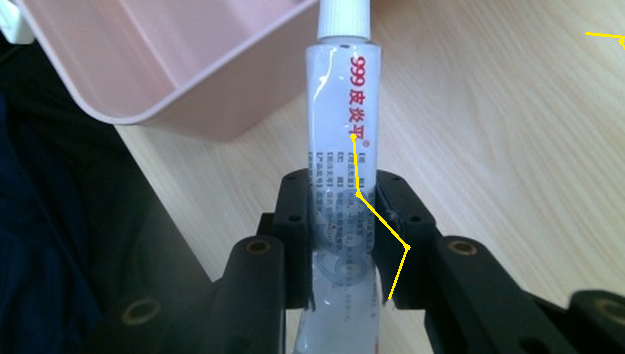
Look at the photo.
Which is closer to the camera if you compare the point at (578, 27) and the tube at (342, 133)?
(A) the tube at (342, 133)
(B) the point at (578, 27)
A
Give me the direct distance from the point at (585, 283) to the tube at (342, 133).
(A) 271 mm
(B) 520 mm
A
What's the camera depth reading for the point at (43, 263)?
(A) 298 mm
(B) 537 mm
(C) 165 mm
A
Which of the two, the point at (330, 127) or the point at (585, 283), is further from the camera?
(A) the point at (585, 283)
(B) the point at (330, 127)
A
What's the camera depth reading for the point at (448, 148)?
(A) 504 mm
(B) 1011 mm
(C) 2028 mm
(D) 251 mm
D
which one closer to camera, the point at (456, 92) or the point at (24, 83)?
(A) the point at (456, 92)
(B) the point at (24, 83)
A
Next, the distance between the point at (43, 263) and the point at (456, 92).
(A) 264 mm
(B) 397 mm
B
